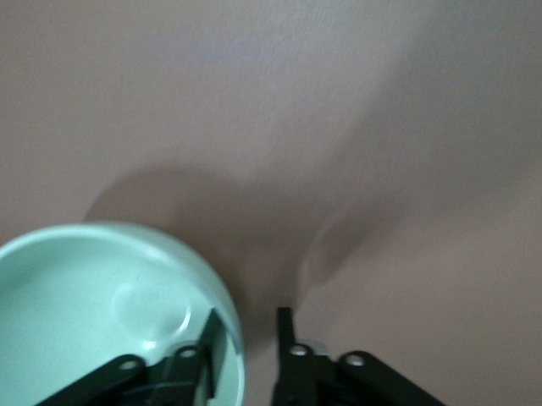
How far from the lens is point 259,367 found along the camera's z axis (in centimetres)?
20.5

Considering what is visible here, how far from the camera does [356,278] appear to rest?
0.617 ft

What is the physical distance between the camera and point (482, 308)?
187mm

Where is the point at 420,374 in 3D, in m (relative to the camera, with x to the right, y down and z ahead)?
(0.090, 0.104, 0.199)

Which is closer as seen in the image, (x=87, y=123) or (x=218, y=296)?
(x=218, y=296)

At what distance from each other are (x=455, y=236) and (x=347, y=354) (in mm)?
105

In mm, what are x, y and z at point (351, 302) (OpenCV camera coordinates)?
(46, 58, 192)

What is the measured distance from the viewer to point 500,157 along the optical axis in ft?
0.550

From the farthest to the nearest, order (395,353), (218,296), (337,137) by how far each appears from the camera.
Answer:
(395,353) → (337,137) → (218,296)

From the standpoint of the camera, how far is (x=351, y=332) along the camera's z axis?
19.6 cm

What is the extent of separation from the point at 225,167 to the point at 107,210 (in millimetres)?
74

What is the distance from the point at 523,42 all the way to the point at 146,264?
220 millimetres

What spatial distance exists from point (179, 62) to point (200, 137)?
3.9 cm

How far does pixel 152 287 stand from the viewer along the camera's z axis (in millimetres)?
182

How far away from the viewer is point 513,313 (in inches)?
7.35

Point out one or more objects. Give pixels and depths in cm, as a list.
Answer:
- bowl (94, 304): 18.3 cm

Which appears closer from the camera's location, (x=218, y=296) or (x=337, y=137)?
(x=218, y=296)

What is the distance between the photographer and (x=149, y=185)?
18.4cm
